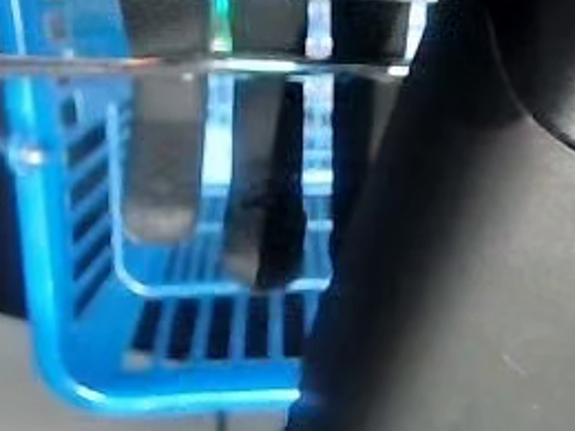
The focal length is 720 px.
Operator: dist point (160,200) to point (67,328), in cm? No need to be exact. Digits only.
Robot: 17
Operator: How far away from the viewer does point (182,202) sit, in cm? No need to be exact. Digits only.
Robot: 16
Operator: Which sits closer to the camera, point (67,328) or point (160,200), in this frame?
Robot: point (160,200)
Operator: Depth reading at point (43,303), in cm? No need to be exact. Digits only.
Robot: 30
